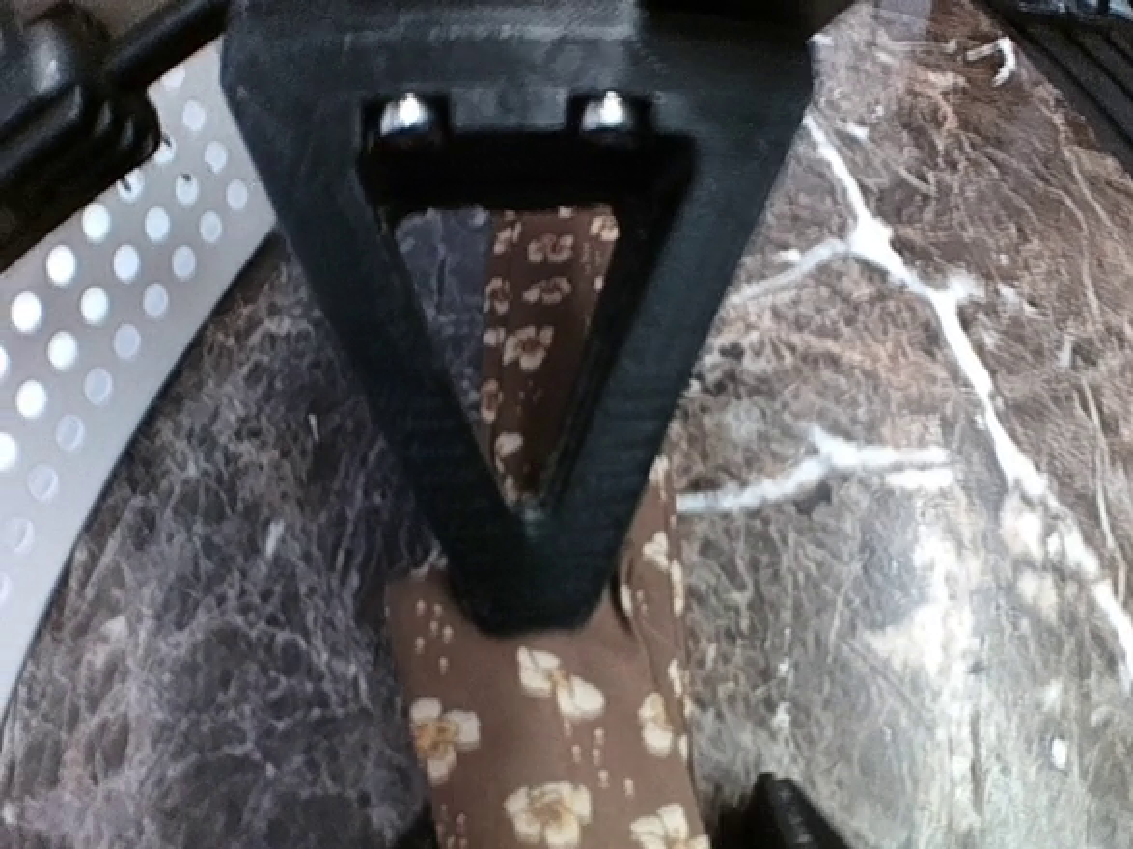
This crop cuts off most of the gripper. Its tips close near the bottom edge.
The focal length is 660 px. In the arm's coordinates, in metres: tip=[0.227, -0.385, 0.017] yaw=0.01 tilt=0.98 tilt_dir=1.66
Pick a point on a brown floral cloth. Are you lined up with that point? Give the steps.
Brown floral cloth: at (551, 734)
Spot straight below the gripper: (616, 816)
Offset right in the image: about -0.005 m
Offset up in the image: about 0.009 m
Image right, in the arm's axes = (cos(yaw), sin(yaw)) = (cos(0.01), sin(0.01)) = (1.000, 0.010)
Image up, in the arm's axes = (-sin(yaw), cos(yaw)) = (-0.010, 1.000)
Move = offset right * image right + offset up * image up = -0.005 * (1.000, 0.010) + 0.009 * (-0.010, 1.000) = (-0.005, 0.009) m
Target = tip + move = (0.227, -0.385) + (-0.005, 0.009) = (0.222, -0.376) m
Length of the move = sqrt((-0.005)^2 + 0.009^2) = 0.010 m
Lined up (within 0.02 m)? 0.010 < 0.02, so yes
